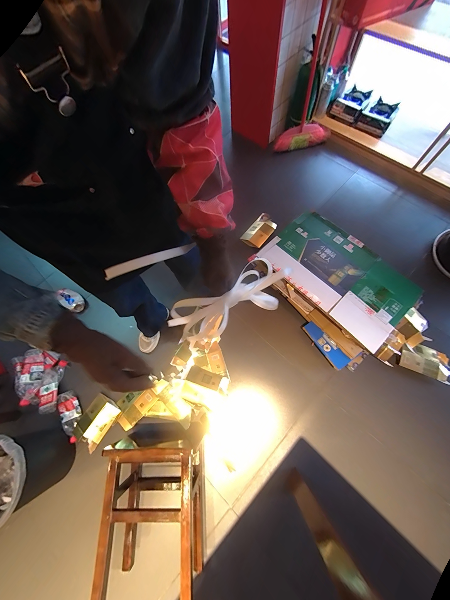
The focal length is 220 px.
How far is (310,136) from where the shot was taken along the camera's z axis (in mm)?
1489

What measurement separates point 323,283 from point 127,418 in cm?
110.2

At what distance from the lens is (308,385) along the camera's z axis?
1033mm

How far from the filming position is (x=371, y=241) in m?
1.511

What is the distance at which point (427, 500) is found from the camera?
2.991ft

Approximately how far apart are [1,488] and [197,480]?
2.340ft

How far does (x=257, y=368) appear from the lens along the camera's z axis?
106.8 centimetres

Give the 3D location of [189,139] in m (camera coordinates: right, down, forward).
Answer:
(-0.051, -0.226, 0.309)

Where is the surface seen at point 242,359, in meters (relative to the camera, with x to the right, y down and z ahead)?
(0.089, 0.293, 1.082)

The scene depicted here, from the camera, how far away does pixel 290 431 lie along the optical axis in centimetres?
97.6

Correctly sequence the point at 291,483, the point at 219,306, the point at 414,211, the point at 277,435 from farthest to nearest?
the point at 414,211
the point at 277,435
the point at 291,483
the point at 219,306

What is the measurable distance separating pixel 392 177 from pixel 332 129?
21.20 inches

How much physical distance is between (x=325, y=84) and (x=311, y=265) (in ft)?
4.202

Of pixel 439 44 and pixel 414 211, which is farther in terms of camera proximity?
pixel 414 211

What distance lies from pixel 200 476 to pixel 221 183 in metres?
1.099

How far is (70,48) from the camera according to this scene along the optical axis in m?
0.162

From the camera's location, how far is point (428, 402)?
1066 millimetres

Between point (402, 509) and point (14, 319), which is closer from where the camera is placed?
point (14, 319)

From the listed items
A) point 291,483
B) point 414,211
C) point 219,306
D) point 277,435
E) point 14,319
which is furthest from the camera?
point 414,211

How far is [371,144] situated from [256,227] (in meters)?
1.025

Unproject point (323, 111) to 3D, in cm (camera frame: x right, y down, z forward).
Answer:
(67.8, -129.9, 151.0)

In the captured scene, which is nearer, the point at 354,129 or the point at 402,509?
the point at 402,509

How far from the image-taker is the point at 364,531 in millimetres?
721
